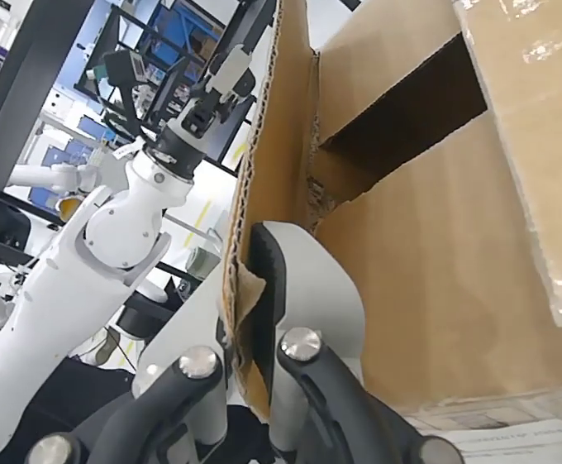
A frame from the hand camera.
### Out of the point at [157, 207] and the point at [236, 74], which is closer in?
The closer one is the point at [236, 74].

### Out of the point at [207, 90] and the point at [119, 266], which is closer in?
The closer one is the point at [207, 90].

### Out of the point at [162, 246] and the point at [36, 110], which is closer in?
The closer one is the point at [162, 246].

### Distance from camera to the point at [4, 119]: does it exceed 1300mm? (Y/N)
N

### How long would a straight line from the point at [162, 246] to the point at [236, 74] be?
Somewhere around 225mm.

